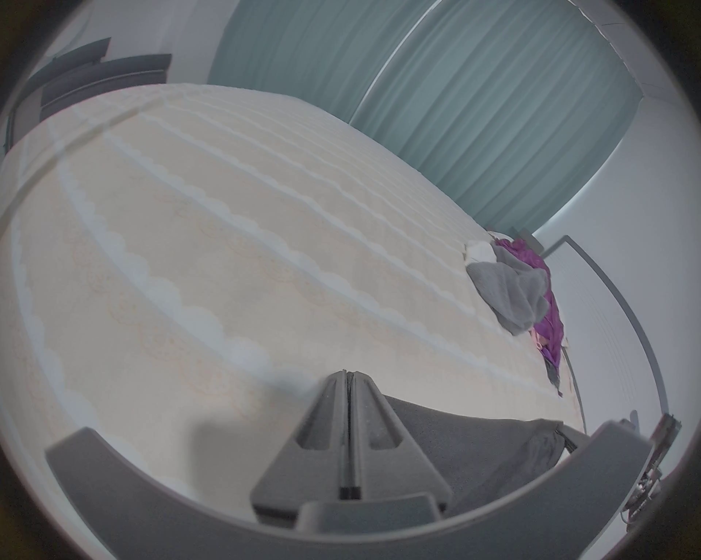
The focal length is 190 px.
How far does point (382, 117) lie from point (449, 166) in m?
0.587

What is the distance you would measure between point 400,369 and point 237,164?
25.0 centimetres

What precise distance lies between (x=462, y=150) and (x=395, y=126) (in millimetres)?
493

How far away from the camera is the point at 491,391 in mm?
159

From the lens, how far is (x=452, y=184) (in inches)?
47.67

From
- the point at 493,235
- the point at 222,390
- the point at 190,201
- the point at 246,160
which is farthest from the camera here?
the point at 493,235

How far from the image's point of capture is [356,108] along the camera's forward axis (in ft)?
3.413

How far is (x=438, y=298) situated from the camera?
206mm

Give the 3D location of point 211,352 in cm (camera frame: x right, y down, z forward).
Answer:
(-6.6, 3.5, 7.5)

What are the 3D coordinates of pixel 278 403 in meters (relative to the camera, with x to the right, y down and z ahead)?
(-0.034, 0.059, 0.078)

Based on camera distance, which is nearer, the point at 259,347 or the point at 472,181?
the point at 259,347

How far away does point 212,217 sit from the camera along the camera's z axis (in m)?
0.117

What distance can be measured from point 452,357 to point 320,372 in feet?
0.428

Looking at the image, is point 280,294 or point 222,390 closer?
point 222,390

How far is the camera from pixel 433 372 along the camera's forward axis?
136mm

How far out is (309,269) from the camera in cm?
13.6

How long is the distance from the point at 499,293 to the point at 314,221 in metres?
0.324

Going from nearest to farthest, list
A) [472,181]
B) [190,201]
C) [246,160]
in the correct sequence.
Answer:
[190,201]
[246,160]
[472,181]

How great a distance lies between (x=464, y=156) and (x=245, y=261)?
154.2cm

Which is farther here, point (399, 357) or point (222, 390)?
point (399, 357)

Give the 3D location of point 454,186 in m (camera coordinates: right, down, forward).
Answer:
(0.778, -0.700, 1.216)

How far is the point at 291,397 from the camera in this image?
0.083 m

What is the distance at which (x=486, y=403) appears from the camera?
0.476 ft
